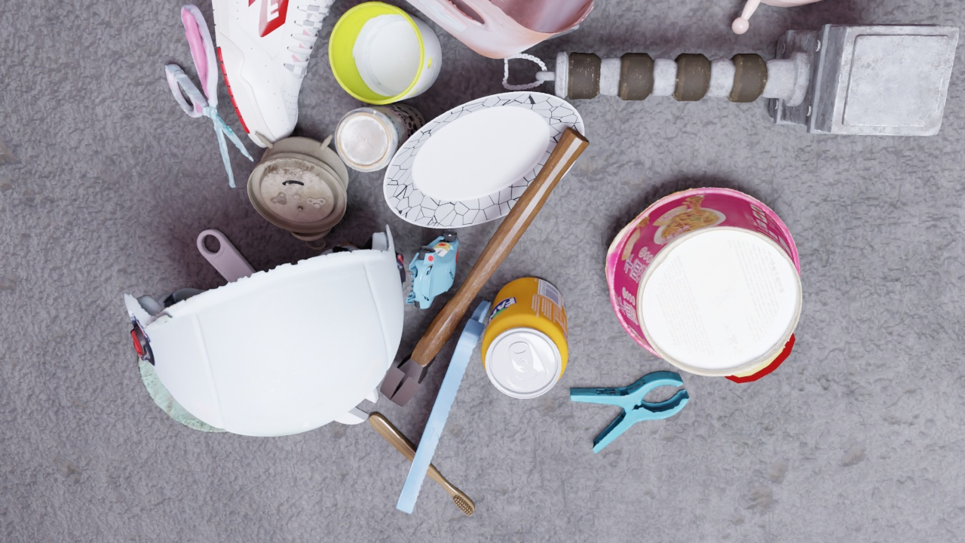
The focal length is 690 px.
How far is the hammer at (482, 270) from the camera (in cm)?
66.0
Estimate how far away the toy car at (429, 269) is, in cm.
67.7
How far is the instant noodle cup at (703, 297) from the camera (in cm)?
62.7
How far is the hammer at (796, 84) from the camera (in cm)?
57.3
